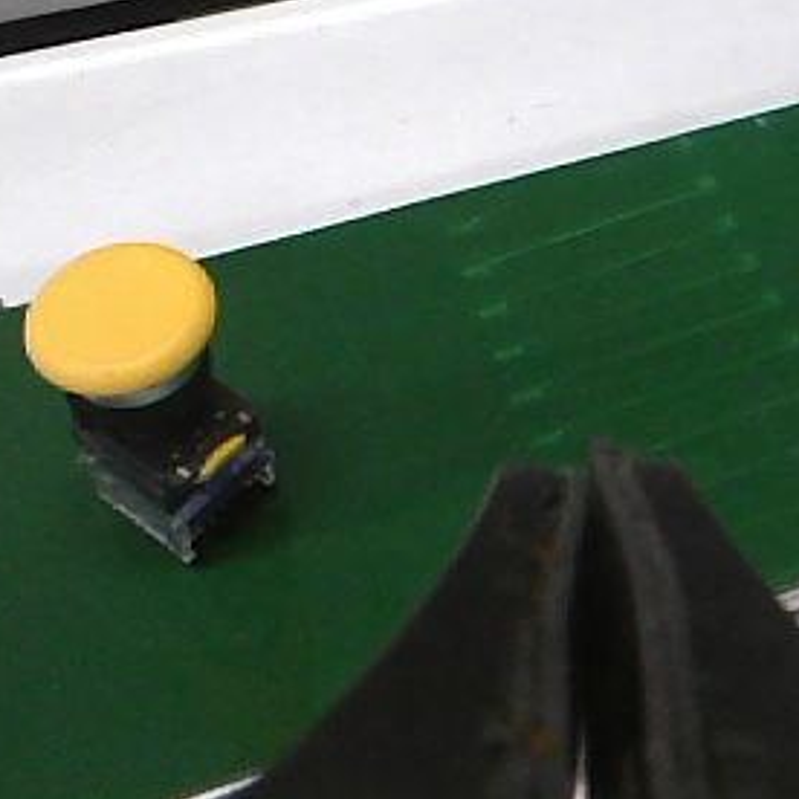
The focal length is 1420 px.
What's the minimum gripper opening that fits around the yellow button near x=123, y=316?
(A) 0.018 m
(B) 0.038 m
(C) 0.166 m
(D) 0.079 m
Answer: B
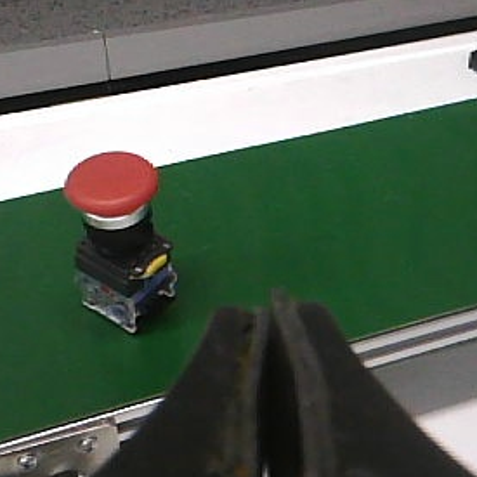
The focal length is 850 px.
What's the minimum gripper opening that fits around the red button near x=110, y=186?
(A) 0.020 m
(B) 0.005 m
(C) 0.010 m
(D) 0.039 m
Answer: D
